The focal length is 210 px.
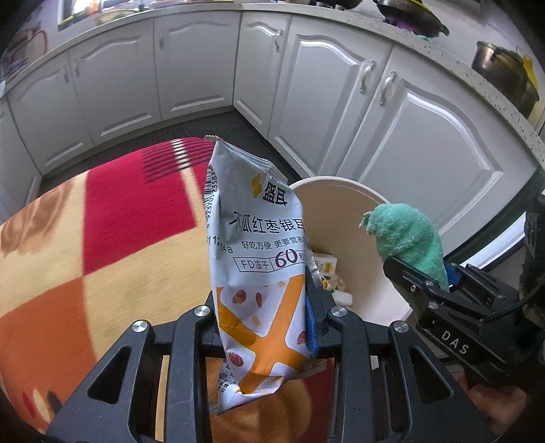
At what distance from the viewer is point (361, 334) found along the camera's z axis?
0.217 feet

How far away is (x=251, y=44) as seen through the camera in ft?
2.50

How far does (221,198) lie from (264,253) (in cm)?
3.1

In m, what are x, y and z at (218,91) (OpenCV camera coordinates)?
(-0.310, -0.805, 1.082)

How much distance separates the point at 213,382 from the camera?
0.11 metres

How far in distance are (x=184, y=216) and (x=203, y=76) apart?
116.4 cm

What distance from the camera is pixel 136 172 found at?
0.20 m

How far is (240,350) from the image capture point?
0.230ft

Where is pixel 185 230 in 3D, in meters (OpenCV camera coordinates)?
(-0.074, 0.006, 0.176)

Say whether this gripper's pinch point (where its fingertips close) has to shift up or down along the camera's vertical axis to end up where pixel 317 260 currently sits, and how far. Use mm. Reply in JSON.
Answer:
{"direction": "down", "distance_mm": 50}

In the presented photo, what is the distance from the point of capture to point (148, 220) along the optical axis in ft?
0.57

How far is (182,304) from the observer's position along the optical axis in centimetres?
14.1

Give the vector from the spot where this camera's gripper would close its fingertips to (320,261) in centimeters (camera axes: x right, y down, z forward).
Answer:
(11.7, 5.3, 33.4)

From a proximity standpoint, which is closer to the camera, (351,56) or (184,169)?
(184,169)

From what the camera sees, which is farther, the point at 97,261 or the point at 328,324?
the point at 97,261

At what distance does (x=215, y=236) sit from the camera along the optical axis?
0.08m

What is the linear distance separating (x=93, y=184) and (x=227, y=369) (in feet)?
0.82

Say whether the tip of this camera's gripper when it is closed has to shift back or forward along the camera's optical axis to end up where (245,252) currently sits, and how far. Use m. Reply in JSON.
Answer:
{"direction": "back", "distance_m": 0.042}

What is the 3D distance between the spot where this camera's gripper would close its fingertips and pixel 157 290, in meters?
0.09

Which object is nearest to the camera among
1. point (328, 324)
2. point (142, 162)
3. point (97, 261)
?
point (328, 324)

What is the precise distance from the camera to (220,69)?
3.127ft

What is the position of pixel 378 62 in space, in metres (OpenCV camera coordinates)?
(0.285, -0.418, 0.372)

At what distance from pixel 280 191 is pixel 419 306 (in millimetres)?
117

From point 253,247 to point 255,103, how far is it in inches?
43.29

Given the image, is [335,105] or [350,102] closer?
[350,102]

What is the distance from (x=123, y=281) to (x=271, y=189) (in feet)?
0.47

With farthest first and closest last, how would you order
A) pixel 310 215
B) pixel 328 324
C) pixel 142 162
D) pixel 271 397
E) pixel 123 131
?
1. pixel 123 131
2. pixel 310 215
3. pixel 142 162
4. pixel 271 397
5. pixel 328 324
